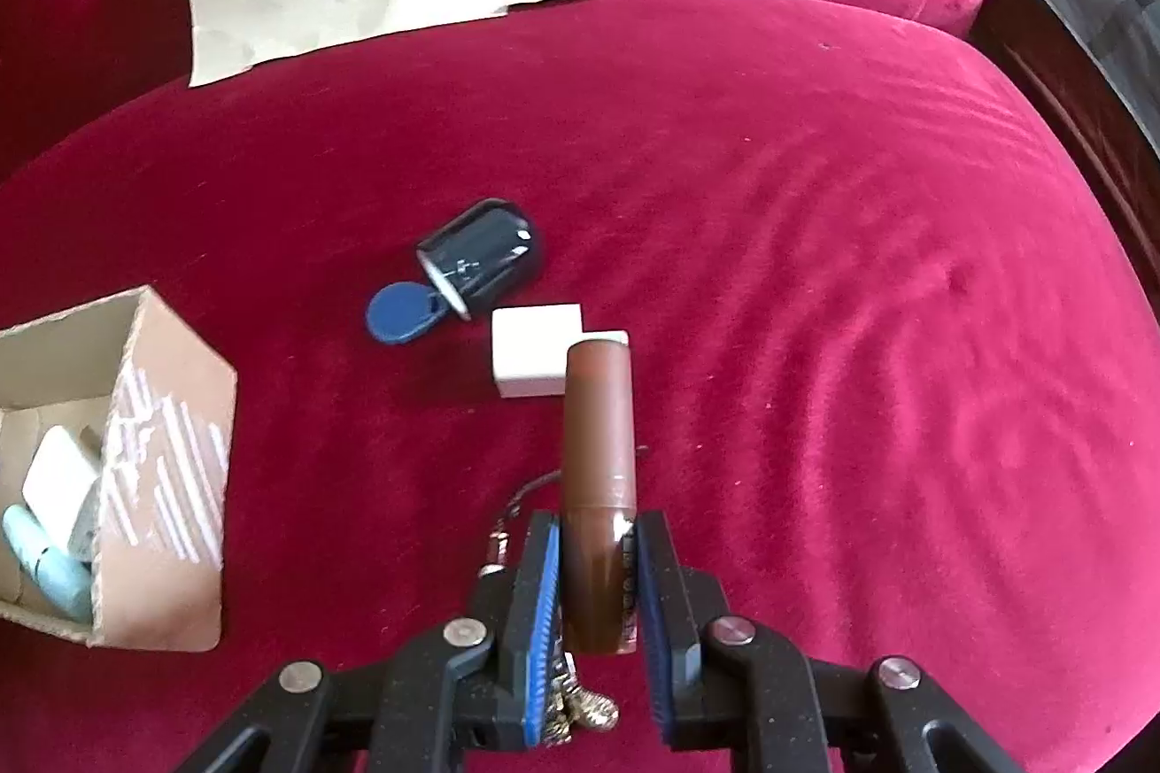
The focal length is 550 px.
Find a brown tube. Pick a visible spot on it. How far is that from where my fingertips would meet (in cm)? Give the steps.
Where the fingertips would meet: pixel (604, 536), depth: about 12.9 cm
Brown tube: pixel (599, 450), depth: about 11.7 cm
Ahead = object depth - fingertip depth = 11.7 - 12.9 = -1.2 cm
Right of the fingertips: about -0.1 cm
Down from the fingertips: about -2.3 cm
Total distance = sqrt(ahead^2 + right^2 + down^2) = sqrt((-1.2)^2 + (-0.1)^2 + (-2.3)^2) = 2.6 cm
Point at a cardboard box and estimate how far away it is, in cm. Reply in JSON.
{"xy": [132, 401], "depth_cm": 12.6}
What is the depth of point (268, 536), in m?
0.175
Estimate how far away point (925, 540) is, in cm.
18.8
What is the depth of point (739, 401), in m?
0.204
